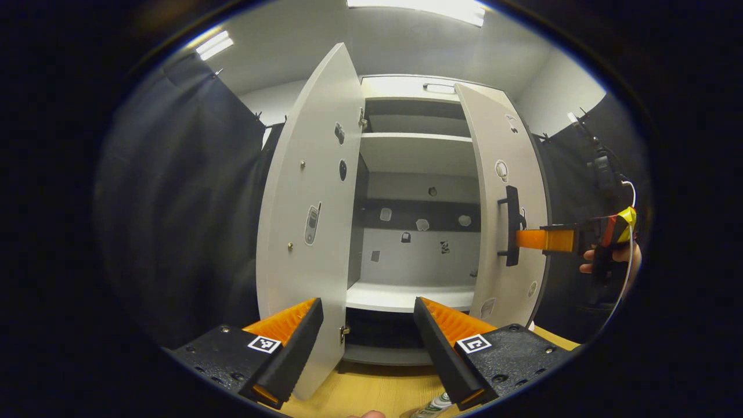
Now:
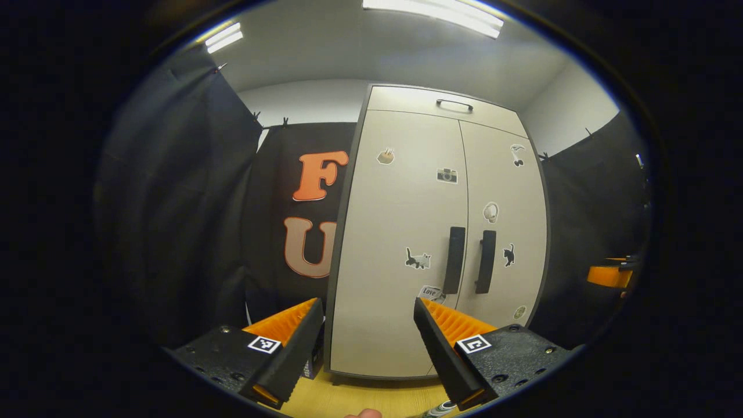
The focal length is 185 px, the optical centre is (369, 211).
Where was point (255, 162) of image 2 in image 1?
[260, 160]
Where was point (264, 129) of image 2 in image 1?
[267, 127]
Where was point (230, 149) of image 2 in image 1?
[235, 148]
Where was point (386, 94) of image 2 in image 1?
[375, 84]
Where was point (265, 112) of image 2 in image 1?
[267, 112]
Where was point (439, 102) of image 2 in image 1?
[425, 86]
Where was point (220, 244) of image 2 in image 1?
[230, 237]
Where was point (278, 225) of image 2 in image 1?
hidden
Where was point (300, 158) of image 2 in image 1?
hidden
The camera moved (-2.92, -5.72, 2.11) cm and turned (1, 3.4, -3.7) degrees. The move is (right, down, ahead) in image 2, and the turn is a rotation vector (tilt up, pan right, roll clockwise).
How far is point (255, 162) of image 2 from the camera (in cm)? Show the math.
Same point in image 1: (260, 160)
Lens distortion: too large to triangulate
Estimated depth ≈ 85.4 cm
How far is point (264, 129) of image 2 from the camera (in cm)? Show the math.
Same point in image 1: (267, 127)
Lens distortion: too large to triangulate
Estimated depth ≈ 95.8 cm
